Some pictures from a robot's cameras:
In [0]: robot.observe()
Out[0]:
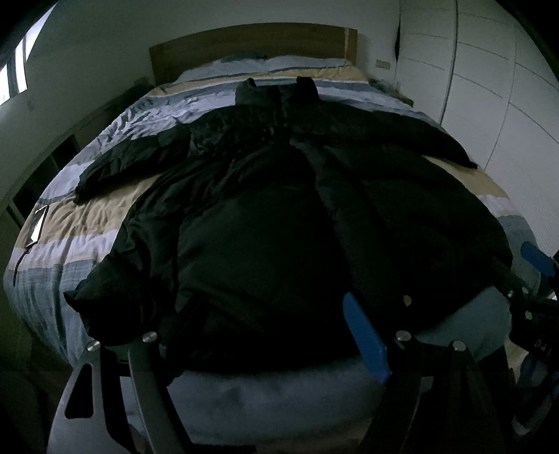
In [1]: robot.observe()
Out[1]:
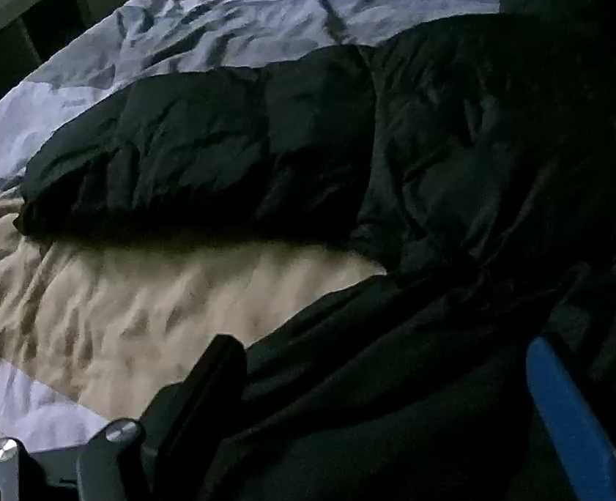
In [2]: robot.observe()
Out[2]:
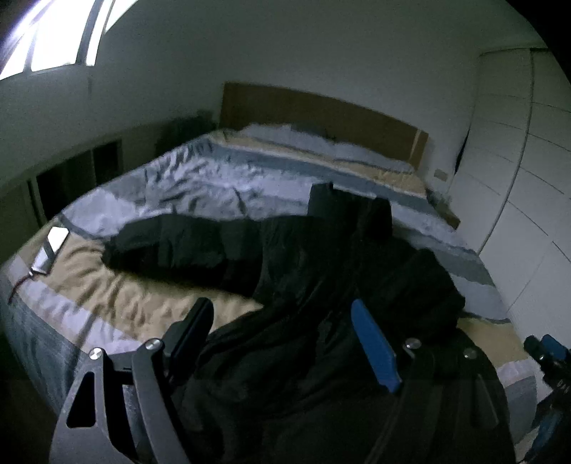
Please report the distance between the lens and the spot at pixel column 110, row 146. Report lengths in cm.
109.2 centimeters
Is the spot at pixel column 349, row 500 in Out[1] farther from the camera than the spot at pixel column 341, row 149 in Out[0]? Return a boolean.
False
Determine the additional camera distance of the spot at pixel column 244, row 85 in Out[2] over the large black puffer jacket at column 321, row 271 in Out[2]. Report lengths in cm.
113.5 centimeters
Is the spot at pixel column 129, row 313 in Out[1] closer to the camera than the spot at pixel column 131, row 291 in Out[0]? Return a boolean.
False
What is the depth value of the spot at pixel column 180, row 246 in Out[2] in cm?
39.9 centimeters
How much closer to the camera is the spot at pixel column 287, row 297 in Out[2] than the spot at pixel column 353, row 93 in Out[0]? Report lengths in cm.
52.7 centimeters
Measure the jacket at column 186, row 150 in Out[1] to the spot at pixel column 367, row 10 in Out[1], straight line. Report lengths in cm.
38.8 centimeters
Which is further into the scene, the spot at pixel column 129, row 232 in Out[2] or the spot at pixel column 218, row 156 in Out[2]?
The spot at pixel column 218, row 156 in Out[2]
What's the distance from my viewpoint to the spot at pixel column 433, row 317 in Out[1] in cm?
19.4 centimeters
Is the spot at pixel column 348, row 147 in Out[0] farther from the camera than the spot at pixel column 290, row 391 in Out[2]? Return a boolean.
True
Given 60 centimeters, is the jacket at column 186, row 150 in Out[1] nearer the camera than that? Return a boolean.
True
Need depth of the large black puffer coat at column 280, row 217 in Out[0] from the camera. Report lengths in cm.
21.2 centimeters
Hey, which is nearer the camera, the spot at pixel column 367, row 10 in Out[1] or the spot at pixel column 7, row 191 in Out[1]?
The spot at pixel column 7, row 191 in Out[1]
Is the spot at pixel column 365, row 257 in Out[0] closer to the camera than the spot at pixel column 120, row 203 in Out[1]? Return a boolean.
True
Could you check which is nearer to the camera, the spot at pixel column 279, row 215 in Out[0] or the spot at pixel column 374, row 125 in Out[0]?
The spot at pixel column 279, row 215 in Out[0]
